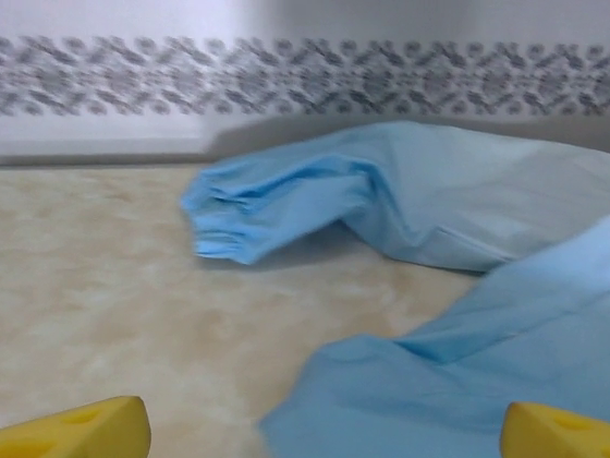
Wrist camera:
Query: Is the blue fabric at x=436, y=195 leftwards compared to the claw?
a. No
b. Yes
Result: a.
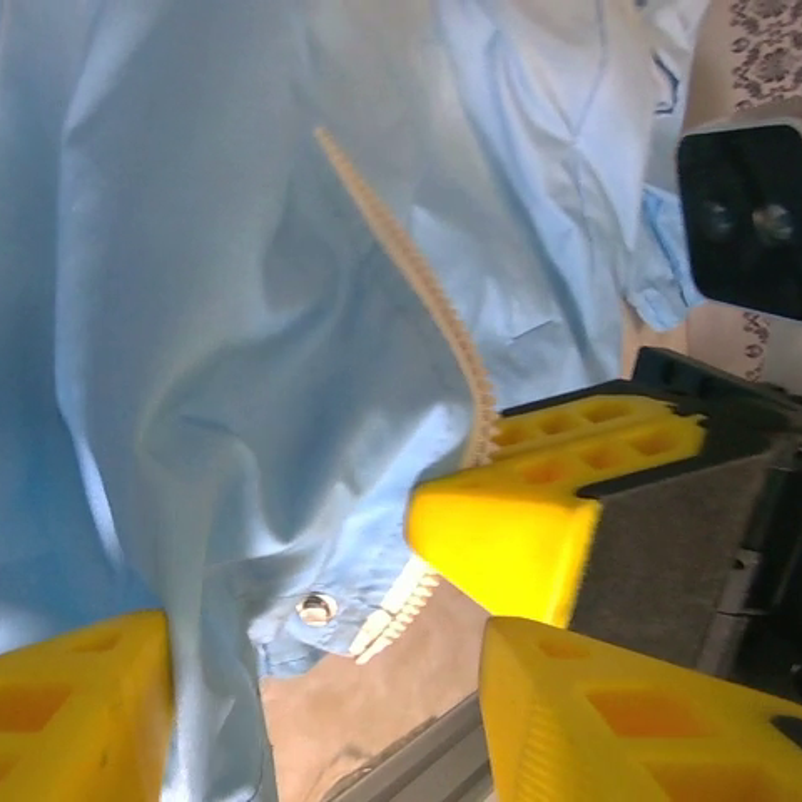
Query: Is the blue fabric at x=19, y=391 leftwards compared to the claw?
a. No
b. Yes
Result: b.
